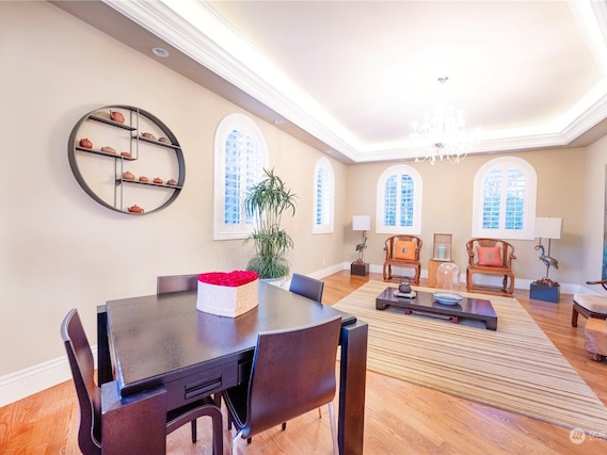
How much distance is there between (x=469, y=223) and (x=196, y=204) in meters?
5.39

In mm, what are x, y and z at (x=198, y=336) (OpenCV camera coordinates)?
(-431, 449, 1134)

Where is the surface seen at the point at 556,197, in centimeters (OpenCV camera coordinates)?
(475, -56, 506)

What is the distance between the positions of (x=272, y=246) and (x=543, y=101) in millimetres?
4395

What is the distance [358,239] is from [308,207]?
2106 millimetres

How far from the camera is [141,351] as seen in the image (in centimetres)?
99

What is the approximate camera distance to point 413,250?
18.6ft

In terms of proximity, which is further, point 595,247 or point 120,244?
point 595,247

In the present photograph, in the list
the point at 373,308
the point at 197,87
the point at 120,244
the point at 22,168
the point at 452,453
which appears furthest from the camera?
the point at 373,308

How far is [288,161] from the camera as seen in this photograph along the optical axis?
15.3 ft

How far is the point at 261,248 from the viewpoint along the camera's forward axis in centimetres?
361

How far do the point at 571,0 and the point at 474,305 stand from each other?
3059 mm

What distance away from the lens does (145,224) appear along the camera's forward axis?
8.52ft

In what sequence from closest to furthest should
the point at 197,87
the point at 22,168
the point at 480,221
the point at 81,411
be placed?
the point at 81,411, the point at 22,168, the point at 197,87, the point at 480,221

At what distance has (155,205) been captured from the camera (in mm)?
2675

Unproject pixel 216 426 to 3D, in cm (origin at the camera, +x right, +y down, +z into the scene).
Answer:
(-36, 81, 112)

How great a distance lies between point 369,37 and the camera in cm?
266

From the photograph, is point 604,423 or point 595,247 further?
point 595,247

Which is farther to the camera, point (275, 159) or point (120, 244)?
point (275, 159)

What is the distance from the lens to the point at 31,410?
5.91 feet

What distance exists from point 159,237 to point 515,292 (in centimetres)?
585

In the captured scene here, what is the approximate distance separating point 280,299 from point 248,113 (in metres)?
2.96

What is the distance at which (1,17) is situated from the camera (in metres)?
1.78
